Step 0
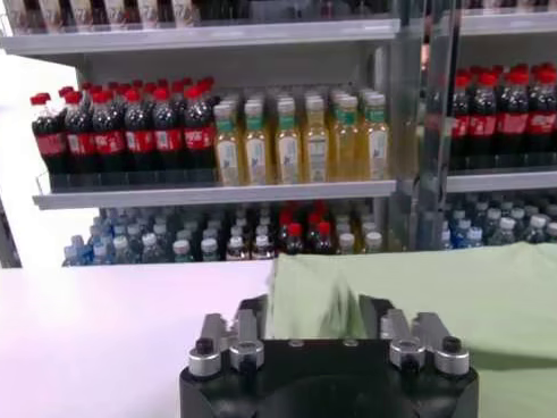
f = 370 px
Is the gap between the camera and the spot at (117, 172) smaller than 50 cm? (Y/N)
N.
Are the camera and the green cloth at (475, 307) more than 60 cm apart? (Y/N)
N.
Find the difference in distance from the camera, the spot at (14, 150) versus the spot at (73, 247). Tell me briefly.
Roughly 51.7 cm farther from the camera.
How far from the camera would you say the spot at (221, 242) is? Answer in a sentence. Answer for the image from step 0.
It's about 103.4 cm away.
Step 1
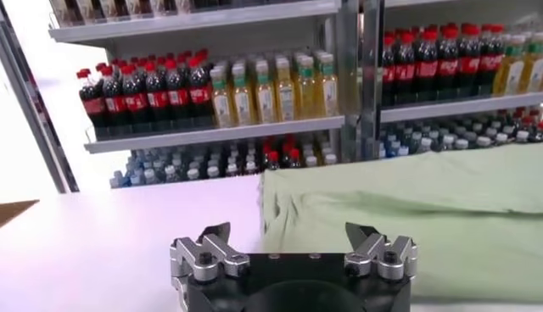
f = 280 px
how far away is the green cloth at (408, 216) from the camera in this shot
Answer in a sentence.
I'd estimate 31.8 cm.
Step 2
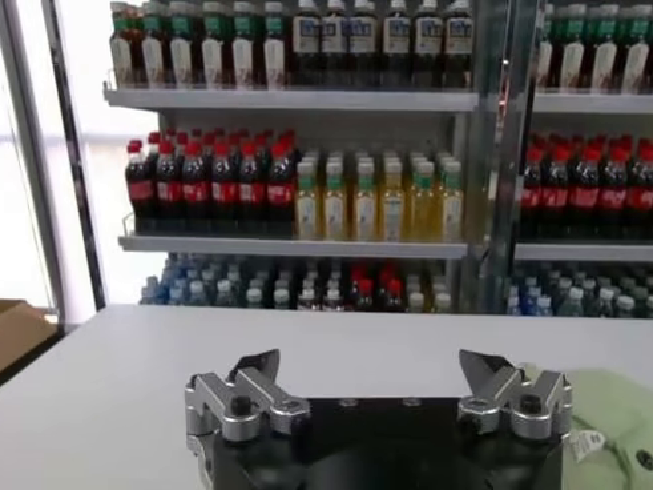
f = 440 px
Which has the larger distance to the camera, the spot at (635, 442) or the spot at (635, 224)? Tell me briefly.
Farther: the spot at (635, 224)
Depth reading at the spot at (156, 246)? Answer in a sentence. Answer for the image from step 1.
The spot at (156, 246) sits about 30.9 cm away.
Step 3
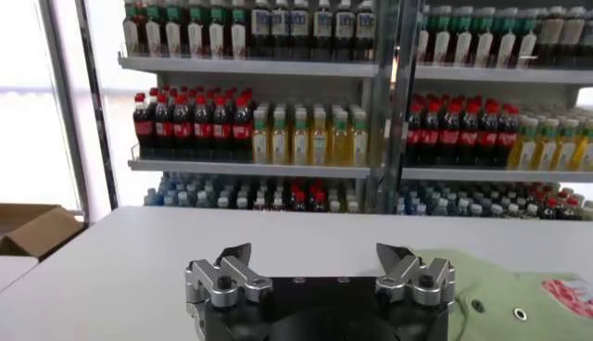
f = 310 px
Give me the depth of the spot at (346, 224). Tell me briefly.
Close to 57.3 cm.
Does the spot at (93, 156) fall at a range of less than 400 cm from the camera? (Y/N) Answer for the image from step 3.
Y.
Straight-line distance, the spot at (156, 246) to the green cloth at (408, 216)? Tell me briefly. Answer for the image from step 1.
About 28.8 cm apart.
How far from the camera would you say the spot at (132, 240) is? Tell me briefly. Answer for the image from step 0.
100.1 cm or so.
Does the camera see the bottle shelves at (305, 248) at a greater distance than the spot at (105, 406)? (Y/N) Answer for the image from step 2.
Y.
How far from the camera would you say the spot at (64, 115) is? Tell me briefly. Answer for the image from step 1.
153.1 cm.
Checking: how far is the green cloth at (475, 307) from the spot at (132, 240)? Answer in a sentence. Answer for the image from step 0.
The distance is about 88.9 cm.
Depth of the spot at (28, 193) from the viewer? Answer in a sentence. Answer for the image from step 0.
Its depth is about 160.0 cm.
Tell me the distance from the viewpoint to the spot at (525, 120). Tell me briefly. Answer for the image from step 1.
Somewhere near 106.9 cm.
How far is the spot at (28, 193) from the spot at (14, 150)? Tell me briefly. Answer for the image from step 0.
Approximately 18.3 cm.
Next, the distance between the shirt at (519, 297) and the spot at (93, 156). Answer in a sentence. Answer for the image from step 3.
My estimate is 208.7 cm.
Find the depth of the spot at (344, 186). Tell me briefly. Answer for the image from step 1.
38.7 cm, roughly.
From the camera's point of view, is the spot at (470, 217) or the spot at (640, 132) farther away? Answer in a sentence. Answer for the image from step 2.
The spot at (640, 132) is further away.
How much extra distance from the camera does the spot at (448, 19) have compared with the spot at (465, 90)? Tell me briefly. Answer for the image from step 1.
20.1 cm more distance.
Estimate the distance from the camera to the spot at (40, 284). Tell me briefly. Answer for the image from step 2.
Maybe 200.0 cm.
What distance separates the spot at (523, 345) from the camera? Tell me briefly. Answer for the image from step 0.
26.1 cm.
